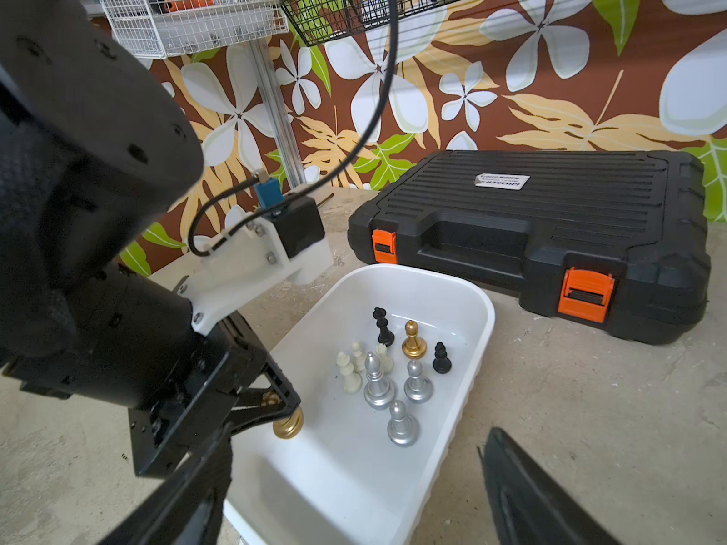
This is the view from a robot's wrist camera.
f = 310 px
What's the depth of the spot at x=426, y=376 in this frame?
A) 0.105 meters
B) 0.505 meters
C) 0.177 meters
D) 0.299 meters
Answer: D) 0.299 meters
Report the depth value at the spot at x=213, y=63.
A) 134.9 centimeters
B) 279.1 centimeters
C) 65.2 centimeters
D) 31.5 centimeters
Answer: C) 65.2 centimeters
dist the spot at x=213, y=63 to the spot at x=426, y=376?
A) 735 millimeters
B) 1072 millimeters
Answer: A) 735 millimeters
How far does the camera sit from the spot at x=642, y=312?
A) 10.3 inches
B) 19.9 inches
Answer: A) 10.3 inches
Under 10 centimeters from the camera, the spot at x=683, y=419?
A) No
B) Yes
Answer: A) No
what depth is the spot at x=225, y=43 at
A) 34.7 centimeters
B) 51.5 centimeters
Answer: B) 51.5 centimeters
